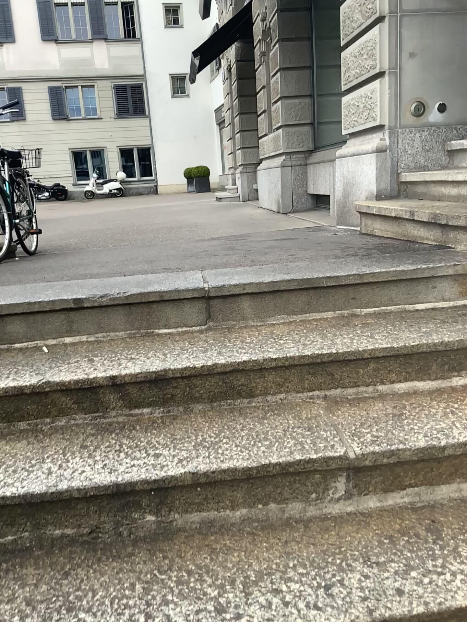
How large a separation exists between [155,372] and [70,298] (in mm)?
481

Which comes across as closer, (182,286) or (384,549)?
(384,549)

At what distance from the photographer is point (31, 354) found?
5.75ft

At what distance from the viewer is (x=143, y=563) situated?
126cm

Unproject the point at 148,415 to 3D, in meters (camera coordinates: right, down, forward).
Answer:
(-0.26, 0.35, 1.62)

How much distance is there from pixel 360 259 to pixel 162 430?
1081mm

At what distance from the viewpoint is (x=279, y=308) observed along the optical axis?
6.49ft

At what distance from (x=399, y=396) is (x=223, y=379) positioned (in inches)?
22.0

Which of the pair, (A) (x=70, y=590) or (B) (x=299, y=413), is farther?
(B) (x=299, y=413)

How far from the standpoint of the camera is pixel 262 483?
54.9 inches

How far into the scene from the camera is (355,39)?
3.60 m

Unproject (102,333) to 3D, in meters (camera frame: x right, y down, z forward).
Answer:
(-0.46, 0.10, 1.84)

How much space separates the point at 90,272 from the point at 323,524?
150cm

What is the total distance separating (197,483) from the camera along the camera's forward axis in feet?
4.57

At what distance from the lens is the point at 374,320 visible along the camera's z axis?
1.91 m

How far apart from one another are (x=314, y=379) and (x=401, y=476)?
0.40m

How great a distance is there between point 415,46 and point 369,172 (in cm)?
81

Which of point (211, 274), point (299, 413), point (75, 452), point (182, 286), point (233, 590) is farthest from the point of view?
point (211, 274)

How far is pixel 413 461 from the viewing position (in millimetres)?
1400

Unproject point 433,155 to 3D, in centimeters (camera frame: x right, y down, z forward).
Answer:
(131, -97, 338)

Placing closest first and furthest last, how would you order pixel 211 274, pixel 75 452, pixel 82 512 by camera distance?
pixel 82 512 < pixel 75 452 < pixel 211 274

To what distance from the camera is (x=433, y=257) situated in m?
2.07

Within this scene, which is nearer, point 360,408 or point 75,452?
point 75,452
